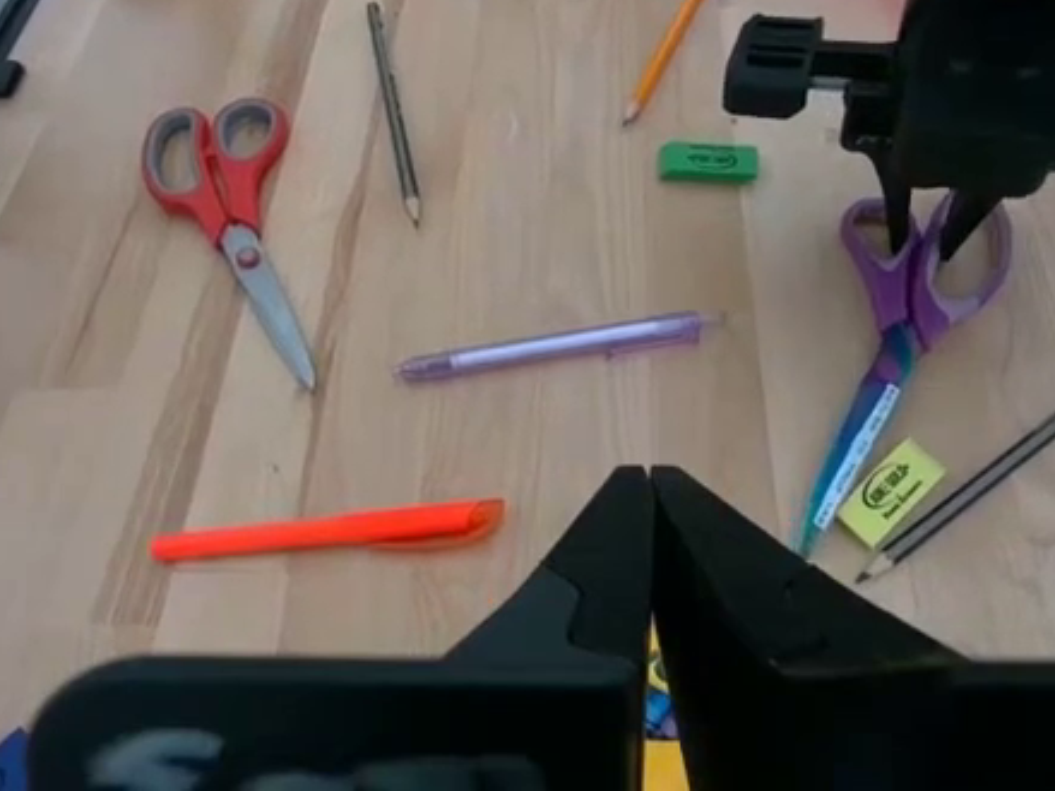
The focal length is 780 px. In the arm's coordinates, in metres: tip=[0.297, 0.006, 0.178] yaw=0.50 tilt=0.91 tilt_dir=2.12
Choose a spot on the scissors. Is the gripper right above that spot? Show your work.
Scissors: pixel (907, 311)
Spot straight below the gripper: (629, 697)
Gap right in the picture ≈ 0.127 m
Gap up in the picture ≈ 0.153 m
Picture right, in the arm's axes = (cos(yaw), sin(yaw)) = (cos(0.50), sin(0.50)) = (0.878, 0.479)
Picture up, in the arm's axes = (-sin(yaw), cos(yaw)) = (-0.479, 0.878)
Move = gap right * picture right + gap up * picture up = 0.127 * (0.878, 0.479) + 0.153 * (-0.479, 0.878) = (0.038, 0.195) m
Goal = tip + move = (0.297, 0.006) + (0.038, 0.195) = (0.335, 0.201) m
Distance to move = sqrt(0.038^2 + 0.195^2) = 0.199 m
Lined up (within 0.02 m)? 0.199 >= 0.02, so no
